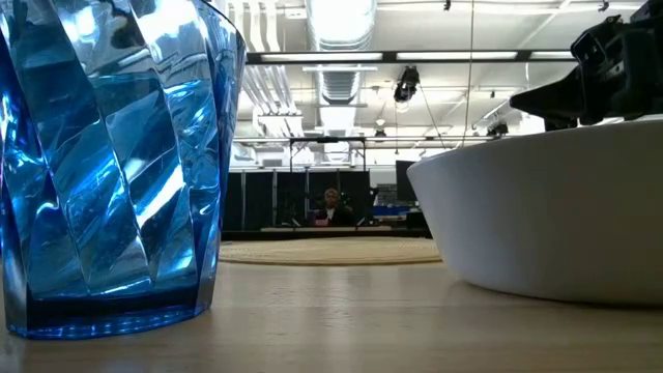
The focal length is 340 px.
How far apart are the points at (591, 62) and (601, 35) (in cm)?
3.4
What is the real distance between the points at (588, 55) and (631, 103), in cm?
7.8
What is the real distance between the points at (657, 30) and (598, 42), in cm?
6.8
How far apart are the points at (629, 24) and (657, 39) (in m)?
0.055
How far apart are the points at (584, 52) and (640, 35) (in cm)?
10.5
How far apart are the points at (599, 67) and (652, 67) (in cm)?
8.9
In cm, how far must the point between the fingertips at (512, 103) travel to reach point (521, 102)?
1.1
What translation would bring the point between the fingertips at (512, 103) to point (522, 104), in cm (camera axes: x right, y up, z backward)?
0.7, -0.4, 1.0
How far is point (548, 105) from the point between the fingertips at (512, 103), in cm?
3.9
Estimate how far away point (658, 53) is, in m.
0.400
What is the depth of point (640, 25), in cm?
36.7
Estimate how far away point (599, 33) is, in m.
0.390
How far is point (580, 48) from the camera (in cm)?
42.1
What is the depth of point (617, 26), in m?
0.370
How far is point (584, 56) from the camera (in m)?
0.420
